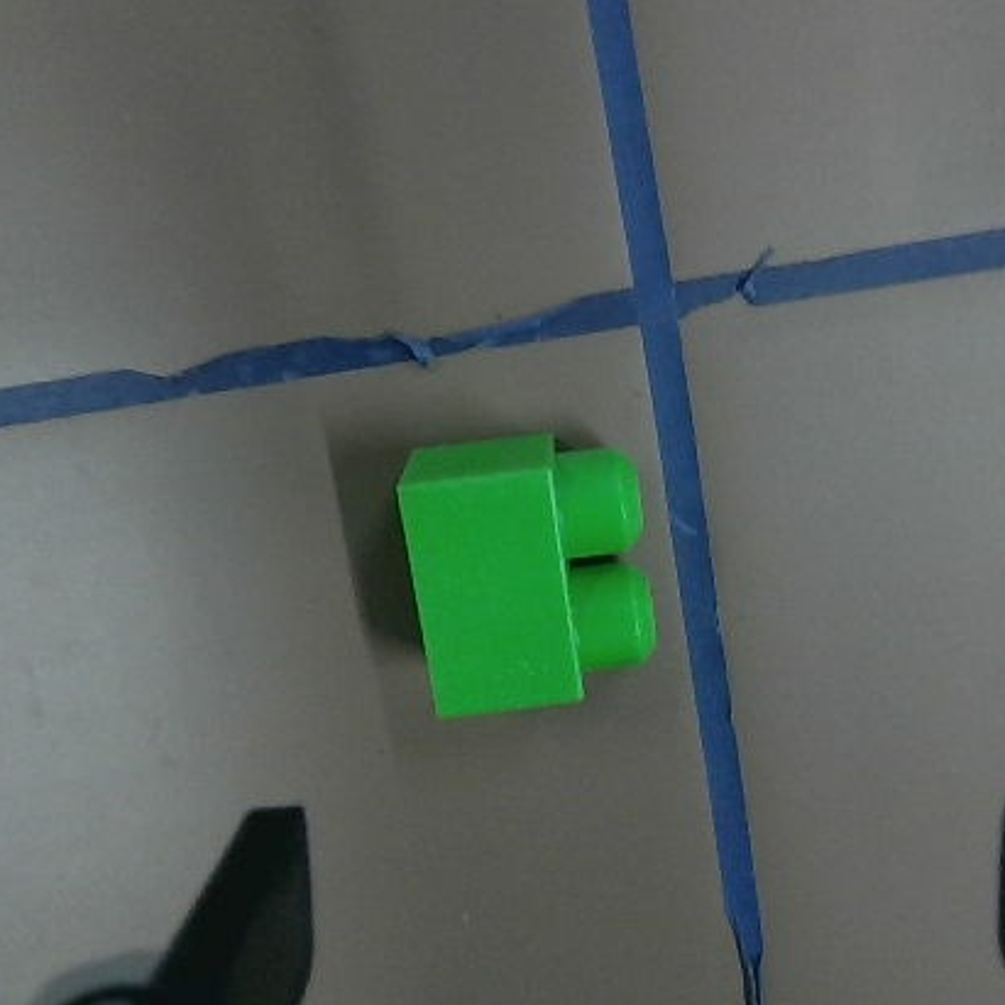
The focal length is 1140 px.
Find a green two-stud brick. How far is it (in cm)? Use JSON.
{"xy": [504, 578], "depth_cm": 27.4}
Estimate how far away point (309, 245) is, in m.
0.286
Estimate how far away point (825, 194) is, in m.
0.283
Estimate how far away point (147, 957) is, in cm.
34.0
